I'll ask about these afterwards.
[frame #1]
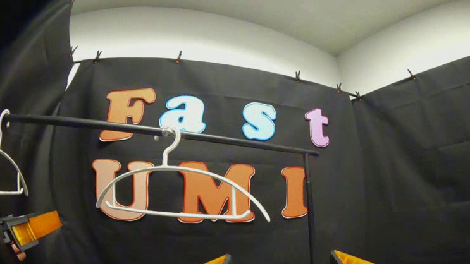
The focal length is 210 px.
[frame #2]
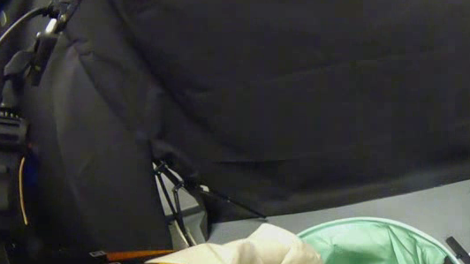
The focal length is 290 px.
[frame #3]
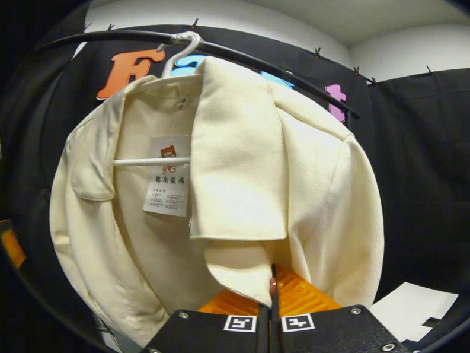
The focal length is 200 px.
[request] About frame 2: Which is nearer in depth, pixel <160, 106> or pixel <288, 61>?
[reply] pixel <288, 61>
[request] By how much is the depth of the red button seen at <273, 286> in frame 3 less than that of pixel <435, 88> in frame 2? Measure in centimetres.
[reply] 60.9 centimeters
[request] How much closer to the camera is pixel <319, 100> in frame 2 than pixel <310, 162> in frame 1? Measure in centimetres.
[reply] 27.3 centimeters
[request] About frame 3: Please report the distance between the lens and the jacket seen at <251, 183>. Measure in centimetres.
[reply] 11.5 centimeters
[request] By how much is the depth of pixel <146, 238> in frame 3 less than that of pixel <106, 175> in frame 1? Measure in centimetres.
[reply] 61.2 centimeters
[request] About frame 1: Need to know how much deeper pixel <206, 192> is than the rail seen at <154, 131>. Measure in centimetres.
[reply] 50.7 centimeters
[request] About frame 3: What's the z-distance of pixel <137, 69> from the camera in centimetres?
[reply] 66.6 centimeters
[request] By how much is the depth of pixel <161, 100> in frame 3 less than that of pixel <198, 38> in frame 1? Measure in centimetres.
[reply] 183.1 centimeters
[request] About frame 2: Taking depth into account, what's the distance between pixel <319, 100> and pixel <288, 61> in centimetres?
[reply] 16.8 centimeters
